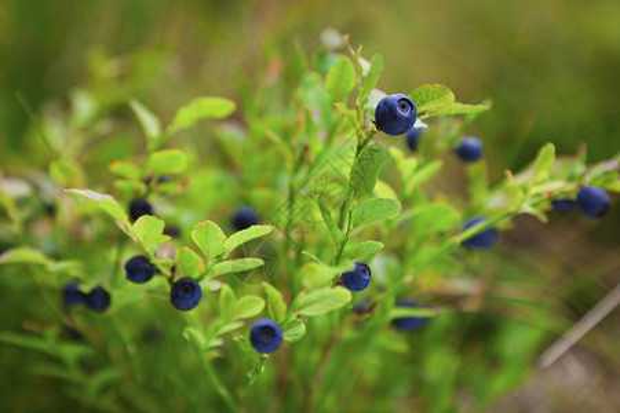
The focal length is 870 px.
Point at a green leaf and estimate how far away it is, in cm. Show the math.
Pixel: (455, 109)
Edge pixels: (418, 117), (489, 106)
Size in pixels = sqrt((489 - 418)**2 + (117 - 106)**2) = 72 px
Real size ~ 1.4 cm
Distance from the camera = focal length * real size / size in pixels = 870 * 1.4 / 72 = 16.9 cm
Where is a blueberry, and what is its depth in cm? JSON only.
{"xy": [396, 114], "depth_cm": 16.0}
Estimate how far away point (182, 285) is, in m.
0.174
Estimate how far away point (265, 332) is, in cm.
17.6
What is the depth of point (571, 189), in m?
0.203
